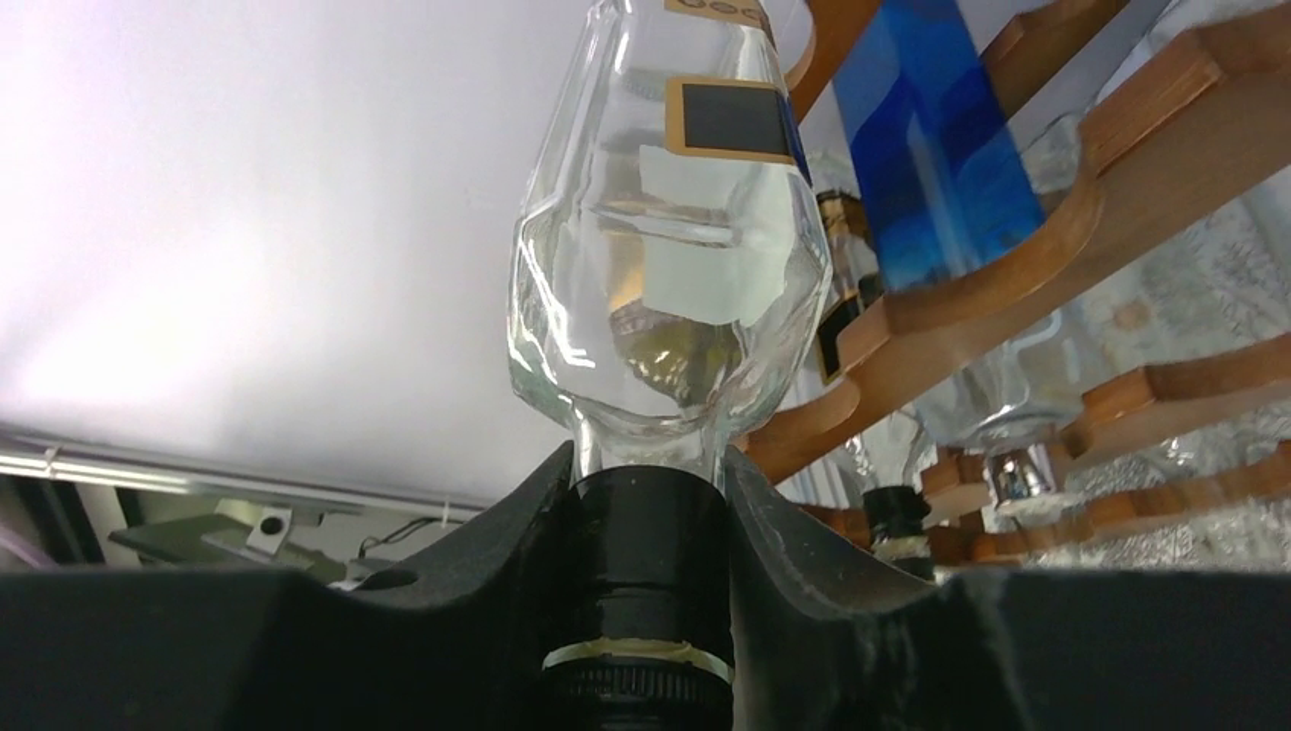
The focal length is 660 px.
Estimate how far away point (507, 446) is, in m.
0.80
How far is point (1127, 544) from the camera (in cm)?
38.1
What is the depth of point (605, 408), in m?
0.12
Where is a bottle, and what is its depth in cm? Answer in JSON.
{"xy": [670, 258], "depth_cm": 12.5}
